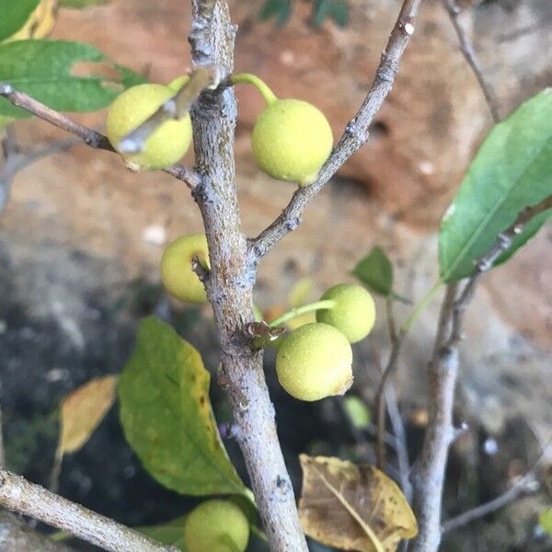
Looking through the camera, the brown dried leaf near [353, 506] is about 207 mm away.
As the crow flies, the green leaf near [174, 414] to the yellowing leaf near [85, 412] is 56 mm.
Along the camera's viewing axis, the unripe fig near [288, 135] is 152 mm out.
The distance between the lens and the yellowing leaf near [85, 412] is 261 mm.
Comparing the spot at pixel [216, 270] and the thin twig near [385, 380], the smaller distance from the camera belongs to the spot at pixel [216, 270].
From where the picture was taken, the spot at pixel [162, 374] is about 214 mm away.
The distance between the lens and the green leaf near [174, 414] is 213 mm.
